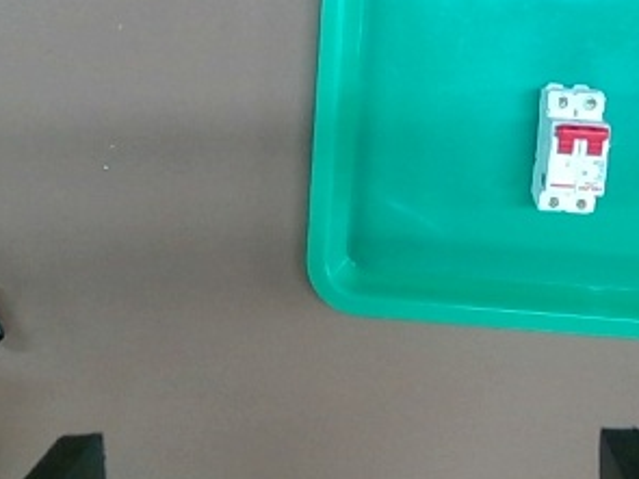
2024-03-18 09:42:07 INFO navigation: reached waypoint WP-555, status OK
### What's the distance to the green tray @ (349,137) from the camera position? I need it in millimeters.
561 millimeters

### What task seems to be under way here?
Probably picking or placing a circuit breaker

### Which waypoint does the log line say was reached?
WP-555

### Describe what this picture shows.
A white circuit breaker with a red switch lies in a green tray, with dark gripper tips showing at the bottom edge.

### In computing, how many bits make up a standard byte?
Eight bits

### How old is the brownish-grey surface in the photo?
Can't tell from the photo

